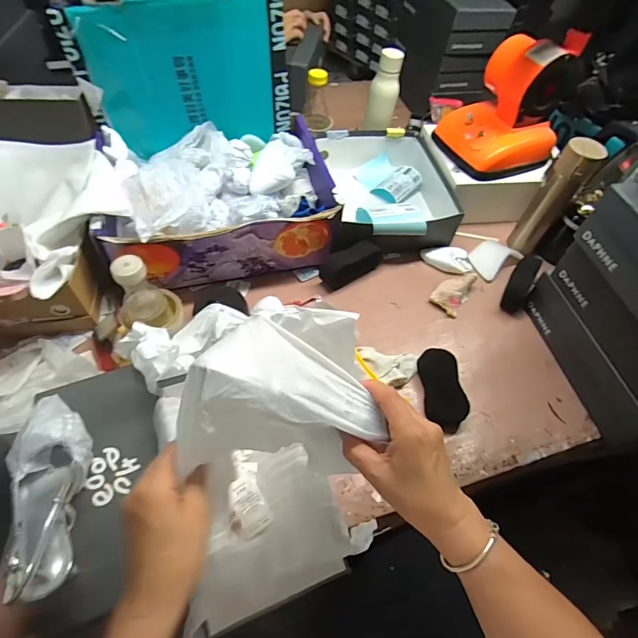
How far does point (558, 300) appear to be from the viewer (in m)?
0.67

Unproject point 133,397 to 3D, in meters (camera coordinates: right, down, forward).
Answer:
(-0.274, 0.116, 0.583)

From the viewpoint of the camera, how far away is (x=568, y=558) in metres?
1.02

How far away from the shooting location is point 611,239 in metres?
0.55

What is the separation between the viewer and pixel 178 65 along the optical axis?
685mm

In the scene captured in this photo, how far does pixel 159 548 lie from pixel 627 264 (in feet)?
2.06

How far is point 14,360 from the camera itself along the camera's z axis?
61.6cm

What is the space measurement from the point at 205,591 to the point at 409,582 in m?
0.30

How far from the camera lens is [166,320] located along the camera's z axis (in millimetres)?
613

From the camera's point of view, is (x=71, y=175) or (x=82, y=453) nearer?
(x=82, y=453)

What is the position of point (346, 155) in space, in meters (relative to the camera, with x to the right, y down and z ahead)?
(0.068, -0.398, 0.962)

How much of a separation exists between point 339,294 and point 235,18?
1.616ft

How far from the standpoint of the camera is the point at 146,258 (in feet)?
2.14

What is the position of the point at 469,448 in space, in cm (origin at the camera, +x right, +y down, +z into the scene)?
(22.7, 19.5, 59.5)

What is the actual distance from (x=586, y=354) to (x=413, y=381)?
27.9 centimetres

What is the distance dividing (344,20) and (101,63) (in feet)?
7.16

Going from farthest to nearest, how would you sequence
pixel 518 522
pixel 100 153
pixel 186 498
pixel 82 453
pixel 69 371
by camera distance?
pixel 518 522
pixel 100 153
pixel 69 371
pixel 82 453
pixel 186 498

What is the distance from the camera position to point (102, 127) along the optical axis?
72.4cm

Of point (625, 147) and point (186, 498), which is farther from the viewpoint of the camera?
point (625, 147)

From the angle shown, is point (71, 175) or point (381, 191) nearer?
point (71, 175)

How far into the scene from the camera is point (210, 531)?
0.33m

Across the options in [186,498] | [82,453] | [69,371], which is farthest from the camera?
[69,371]

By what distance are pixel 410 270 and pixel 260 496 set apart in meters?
0.51
